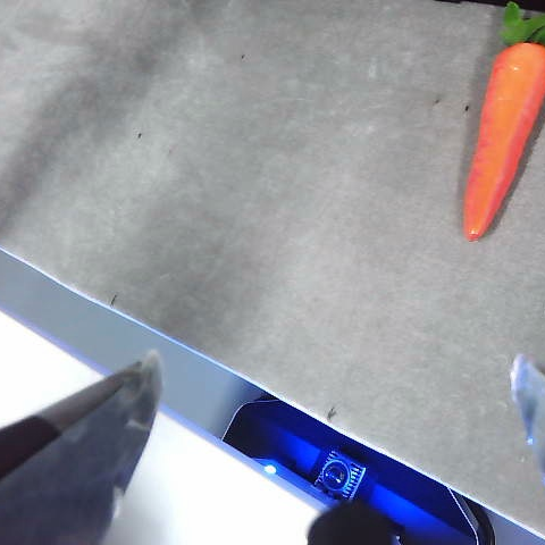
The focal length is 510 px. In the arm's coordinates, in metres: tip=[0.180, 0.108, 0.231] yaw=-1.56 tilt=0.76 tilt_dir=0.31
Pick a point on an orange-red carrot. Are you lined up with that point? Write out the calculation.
Orange-red carrot: at (522, 70)
Spot straight below the gripper: (430, 423)
Offset right in the picture ≈ 0.078 m
Offset up in the picture ≈ 0.224 m
Picture right, in the arm's axes = (cos(yaw), sin(yaw)) = (cos(-1.56), sin(-1.56)) = (0.011, -1.000)
Picture up, in the arm's axes = (-sin(yaw), cos(yaw)) = (1.000, 0.011)
Move = offset right × picture right + offset up × picture up = 0.078 × (0.011, -1.000) + 0.224 × (1.000, 0.011) = (0.225, -0.076) m
Goal = tip + move = (0.180, 0.108) + (0.225, -0.076) = (0.405, 0.032) m
Length of the move = √(0.225² + (-0.076)²) = 0.237 m
Lined up (within 0.02 m)? 0.237 ≥ 0.02, so no
